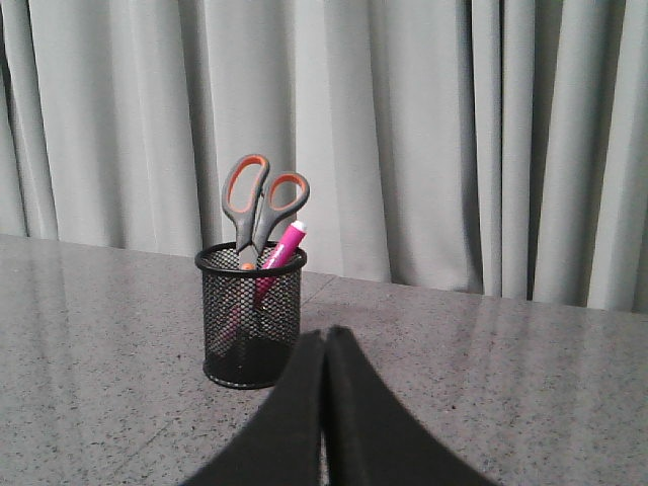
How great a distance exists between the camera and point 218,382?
39.2 centimetres

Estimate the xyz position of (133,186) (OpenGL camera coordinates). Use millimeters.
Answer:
(-310, 73, -794)

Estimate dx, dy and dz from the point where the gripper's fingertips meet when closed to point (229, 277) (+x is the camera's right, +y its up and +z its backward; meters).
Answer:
(-0.074, -0.002, -0.252)

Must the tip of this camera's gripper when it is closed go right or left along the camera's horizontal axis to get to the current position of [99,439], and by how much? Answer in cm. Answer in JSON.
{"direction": "left", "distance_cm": 14.8}

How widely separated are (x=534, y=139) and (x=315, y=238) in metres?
0.295

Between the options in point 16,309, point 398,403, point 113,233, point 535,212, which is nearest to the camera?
point 398,403

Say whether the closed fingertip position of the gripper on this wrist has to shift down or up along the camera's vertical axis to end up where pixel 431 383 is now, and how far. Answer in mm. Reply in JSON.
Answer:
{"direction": "down", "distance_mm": 88}

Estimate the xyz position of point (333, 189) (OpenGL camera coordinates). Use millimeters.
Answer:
(7, 55, -635)

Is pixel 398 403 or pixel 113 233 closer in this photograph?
pixel 398 403

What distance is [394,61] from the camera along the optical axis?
2.015 ft

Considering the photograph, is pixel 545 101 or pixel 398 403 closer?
pixel 398 403

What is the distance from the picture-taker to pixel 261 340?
1.276 feet

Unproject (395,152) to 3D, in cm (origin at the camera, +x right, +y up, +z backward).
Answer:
(8.7, 10.4, -64.0)

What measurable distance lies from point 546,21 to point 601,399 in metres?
0.400

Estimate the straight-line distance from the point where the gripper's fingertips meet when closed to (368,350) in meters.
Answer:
0.346

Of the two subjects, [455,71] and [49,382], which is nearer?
[49,382]

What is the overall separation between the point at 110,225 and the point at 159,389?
1.603 ft

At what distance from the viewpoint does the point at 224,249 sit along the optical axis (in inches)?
17.16

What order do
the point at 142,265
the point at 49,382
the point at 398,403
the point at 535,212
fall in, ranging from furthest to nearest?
the point at 142,265 > the point at 535,212 > the point at 49,382 > the point at 398,403

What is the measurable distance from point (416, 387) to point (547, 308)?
24.4 centimetres

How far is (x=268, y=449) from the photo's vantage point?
0.069 meters

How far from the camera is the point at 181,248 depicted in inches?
29.26

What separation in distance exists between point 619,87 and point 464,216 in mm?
211

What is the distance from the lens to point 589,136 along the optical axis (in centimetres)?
55.2

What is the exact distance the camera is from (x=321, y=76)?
608 millimetres

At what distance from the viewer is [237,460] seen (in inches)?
2.60

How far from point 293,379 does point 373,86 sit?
570 mm
